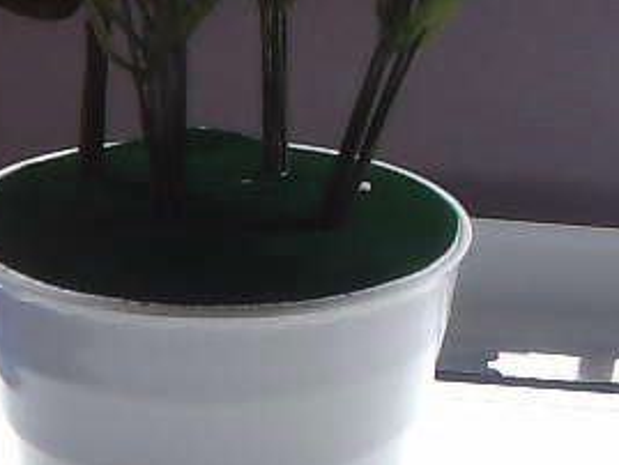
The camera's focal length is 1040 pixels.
Operator: What is the distance between the camera and the plant pot at (210, 410), in inches? Number only.
Robot: 11.3
Operator: What is the distance between the camera and the spot at pixel (327, 157), in inches? Number only.
Robot: 15.3
Operator: What is the distance between the camera and the spot at pixel (14, 141), in inches? Number only.
Robot: 25.2
Operator: What is the distance between the camera and the spot at pixel (95, 111), in inches? Number only.
Robot: 13.7
